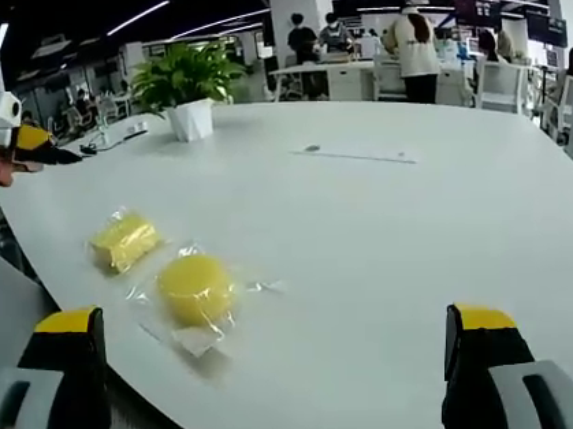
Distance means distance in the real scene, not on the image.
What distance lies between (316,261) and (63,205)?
0.657 meters

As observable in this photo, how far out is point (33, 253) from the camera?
1.334ft

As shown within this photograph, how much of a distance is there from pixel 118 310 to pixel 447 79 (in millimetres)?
3159

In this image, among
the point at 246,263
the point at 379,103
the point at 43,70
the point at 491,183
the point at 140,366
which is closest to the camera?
the point at 140,366

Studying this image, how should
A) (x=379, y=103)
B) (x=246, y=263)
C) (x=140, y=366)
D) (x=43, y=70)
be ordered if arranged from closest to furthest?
1. (x=140, y=366)
2. (x=246, y=263)
3. (x=379, y=103)
4. (x=43, y=70)

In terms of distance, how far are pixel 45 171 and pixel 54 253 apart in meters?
0.860

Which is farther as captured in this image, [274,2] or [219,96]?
[274,2]

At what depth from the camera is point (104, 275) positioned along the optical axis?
0.352m

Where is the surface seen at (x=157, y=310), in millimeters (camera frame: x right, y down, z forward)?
(-146, 115, 297)

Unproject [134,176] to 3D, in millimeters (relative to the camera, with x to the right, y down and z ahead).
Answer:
(-400, -92, 683)

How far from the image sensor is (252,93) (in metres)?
5.802

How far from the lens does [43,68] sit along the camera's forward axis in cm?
389.5

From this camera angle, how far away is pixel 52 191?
687 mm

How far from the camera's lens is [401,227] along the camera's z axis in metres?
0.376

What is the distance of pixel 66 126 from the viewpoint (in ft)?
15.516

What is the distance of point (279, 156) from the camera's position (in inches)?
25.94

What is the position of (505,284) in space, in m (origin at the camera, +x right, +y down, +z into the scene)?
(0.247, 0.087, 0.251)

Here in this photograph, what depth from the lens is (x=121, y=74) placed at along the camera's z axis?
5.015m

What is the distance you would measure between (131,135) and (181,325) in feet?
3.656

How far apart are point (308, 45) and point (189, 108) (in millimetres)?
4255

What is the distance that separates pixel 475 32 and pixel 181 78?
3.143 metres

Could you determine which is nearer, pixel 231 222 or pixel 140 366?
pixel 140 366

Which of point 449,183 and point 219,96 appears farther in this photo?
point 219,96
